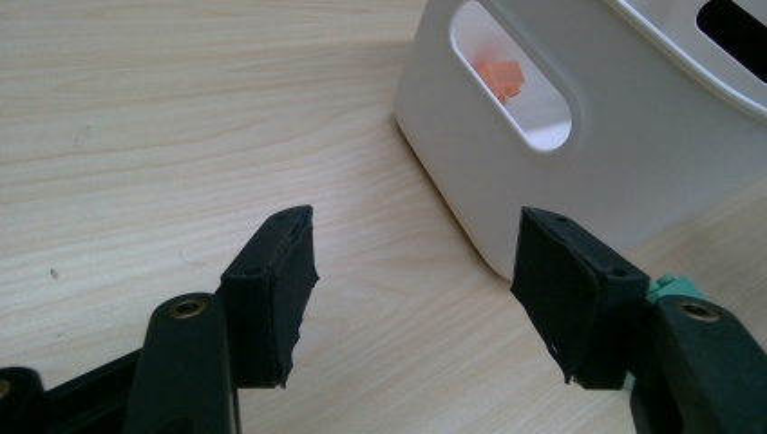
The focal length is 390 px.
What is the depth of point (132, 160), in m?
0.213
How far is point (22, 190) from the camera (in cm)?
18.8
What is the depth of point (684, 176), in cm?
13.2
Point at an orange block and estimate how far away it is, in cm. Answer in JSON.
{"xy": [501, 76], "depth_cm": 29.9}
